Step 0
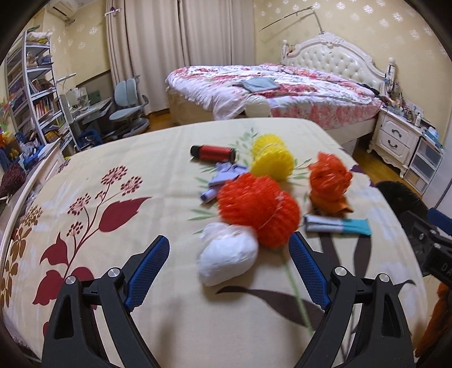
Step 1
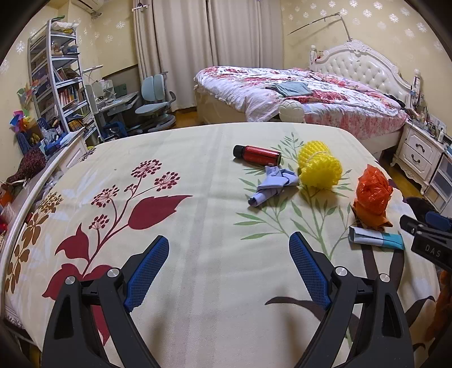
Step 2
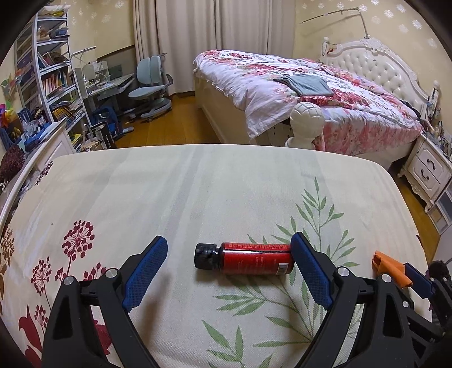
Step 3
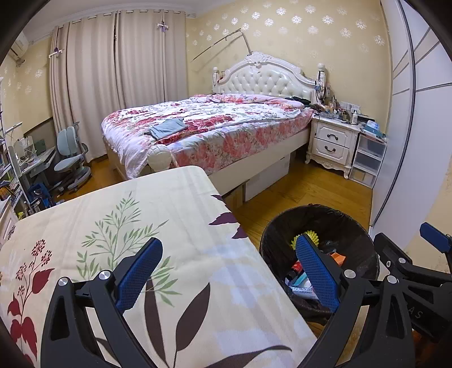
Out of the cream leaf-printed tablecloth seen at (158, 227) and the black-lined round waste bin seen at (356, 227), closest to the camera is the cream leaf-printed tablecloth.
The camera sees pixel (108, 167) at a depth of 2.02 m.
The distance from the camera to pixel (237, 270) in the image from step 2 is 0.11 m.
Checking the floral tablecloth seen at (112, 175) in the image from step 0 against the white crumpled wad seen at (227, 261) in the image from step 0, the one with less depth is the white crumpled wad.
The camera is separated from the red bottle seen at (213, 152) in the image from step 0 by 0.25 m.
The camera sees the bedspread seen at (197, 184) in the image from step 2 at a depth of 0.19 m.
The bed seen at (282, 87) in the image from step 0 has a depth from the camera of 0.69 m.
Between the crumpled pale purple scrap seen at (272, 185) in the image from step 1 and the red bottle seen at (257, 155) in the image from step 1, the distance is 0.07 m.
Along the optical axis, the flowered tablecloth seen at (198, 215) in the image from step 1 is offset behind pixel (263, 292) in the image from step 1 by 0.07 m.
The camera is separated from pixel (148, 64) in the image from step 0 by 1.89 m.
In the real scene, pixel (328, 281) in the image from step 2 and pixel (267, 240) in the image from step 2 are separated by 0.08 m, point to point.
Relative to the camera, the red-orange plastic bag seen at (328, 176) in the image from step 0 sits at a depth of 0.15 m.
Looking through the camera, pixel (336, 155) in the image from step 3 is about 1.50 m away.
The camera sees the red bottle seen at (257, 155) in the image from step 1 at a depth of 0.24 m.
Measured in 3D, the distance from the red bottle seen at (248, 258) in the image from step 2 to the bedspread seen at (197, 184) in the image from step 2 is 0.10 m.
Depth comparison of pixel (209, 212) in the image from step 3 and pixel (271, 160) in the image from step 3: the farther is pixel (271, 160) in the image from step 3.
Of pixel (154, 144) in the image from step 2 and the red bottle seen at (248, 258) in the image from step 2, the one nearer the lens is the red bottle seen at (248, 258) in the image from step 2.
